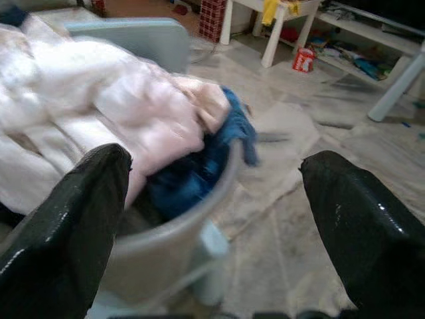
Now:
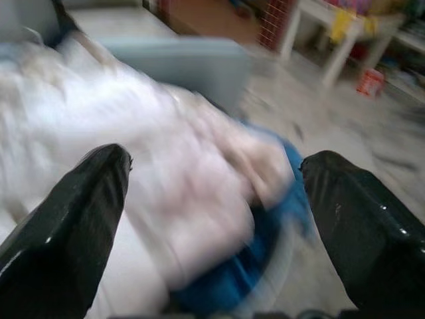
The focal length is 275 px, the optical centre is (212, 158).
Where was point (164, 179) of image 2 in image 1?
[130, 95]
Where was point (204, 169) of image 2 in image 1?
[159, 91]
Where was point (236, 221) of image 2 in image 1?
[189, 131]
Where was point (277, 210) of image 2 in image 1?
[224, 135]
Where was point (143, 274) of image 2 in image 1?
hidden
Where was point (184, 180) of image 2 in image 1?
[146, 97]
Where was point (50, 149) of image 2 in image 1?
[37, 89]
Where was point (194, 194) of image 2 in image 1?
[154, 107]
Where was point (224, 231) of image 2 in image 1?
[181, 136]
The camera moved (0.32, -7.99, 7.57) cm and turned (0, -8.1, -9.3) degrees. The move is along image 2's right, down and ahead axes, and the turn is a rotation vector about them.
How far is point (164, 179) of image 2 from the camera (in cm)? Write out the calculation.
Same point in image 1: (130, 95)
Lens distortion: small
Corrected for the turn = (130, 95) rotated by (0, 8.1, 9.3) degrees = (182, 88)
Parallax in y = 88 − 179 = -91 px
Pixels from centre = 88 − 158 = -70 px
Depth = (focal length × move down − pixels from centre × move ahead) / parallax = (275 × (-7.99) − (-70) × 7.57) / (-91) = (-2197.25 − (-529.9)) / (-91) = -1667.35 / (-91) = 18.3 cm
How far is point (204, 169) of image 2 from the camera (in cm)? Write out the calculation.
Same point in image 1: (159, 91)
Lens distortion: small
Corrected for the turn = (159, 91) rotated by (0, 8.1, 9.3) degrees = (210, 87)
Parallax in y = 87 − 169 = -82 px
Pixels from centre = 87 − 158 = -71 px
Depth = (focal length × move down − pixels from centre × move ahead) / parallax = (275 × (-7.99) − (-71) × 7.57) / (-82) = (-2197.25 − (-537.47)) / (-82) = -1659.78 / (-82) = 20.2 cm
